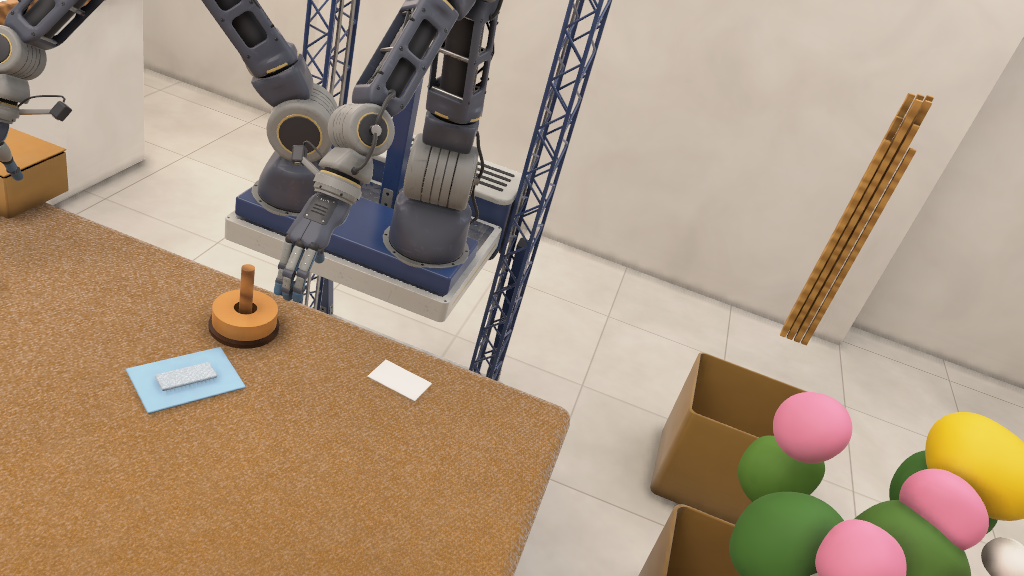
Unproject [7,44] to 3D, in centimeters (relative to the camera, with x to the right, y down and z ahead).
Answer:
(-74.7, -36.1, 118.1)

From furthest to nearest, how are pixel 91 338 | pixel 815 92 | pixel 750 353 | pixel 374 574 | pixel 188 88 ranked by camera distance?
pixel 188 88, pixel 750 353, pixel 815 92, pixel 91 338, pixel 374 574

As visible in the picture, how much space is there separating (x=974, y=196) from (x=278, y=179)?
263.8 centimetres

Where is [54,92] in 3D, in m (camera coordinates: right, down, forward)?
(-1.449, -0.619, 2.526)

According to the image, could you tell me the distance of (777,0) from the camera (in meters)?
2.67

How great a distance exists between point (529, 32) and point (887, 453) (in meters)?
1.95

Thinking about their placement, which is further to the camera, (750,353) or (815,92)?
(750,353)

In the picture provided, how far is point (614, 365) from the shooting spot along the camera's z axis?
272.9 cm

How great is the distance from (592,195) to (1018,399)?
1.89 m

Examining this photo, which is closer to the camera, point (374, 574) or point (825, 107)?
point (374, 574)

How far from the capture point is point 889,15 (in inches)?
102.05

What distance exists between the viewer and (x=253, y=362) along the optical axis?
1240 millimetres

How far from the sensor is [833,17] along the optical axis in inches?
104.03

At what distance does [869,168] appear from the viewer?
177.4cm

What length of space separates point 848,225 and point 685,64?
3.970 ft

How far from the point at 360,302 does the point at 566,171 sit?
1023 mm

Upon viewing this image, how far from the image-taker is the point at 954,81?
103.47 inches

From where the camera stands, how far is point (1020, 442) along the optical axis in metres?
1.37

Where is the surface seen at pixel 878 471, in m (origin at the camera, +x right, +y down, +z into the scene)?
(1.194, 0.598, 2.599)

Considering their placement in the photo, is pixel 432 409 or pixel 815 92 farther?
pixel 815 92

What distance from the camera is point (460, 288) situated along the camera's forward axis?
1.47 metres

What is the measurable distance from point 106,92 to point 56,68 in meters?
0.25

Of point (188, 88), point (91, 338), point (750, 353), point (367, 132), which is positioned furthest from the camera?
point (188, 88)
